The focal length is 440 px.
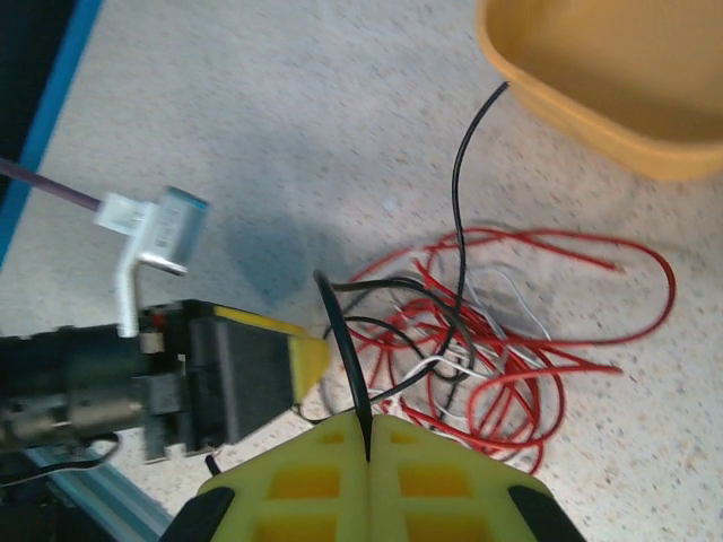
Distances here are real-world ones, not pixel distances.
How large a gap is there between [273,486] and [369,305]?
237 millimetres

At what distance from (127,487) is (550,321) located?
361 millimetres

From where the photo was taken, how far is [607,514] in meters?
0.23

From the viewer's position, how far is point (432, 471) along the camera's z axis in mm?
72

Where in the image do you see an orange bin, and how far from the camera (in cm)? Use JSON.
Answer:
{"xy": [598, 78], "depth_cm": 26.2}

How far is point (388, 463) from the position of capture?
70 millimetres

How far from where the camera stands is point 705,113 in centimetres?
23.5

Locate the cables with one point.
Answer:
[486, 361]

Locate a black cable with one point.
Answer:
[360, 417]

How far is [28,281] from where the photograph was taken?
19.10 inches

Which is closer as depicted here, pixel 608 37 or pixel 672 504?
pixel 672 504

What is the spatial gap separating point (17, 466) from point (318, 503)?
0.49 m

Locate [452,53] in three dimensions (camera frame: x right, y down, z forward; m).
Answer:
(0.063, -0.157, 0.311)

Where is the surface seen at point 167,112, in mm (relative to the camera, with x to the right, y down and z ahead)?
(-193, -161, 434)

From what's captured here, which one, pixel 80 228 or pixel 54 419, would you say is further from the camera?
pixel 80 228

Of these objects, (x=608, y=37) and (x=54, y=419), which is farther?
(x=608, y=37)

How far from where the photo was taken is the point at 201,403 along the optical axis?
206 mm

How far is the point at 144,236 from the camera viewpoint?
211 mm

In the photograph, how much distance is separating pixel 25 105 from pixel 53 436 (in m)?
0.53

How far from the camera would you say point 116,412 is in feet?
0.67
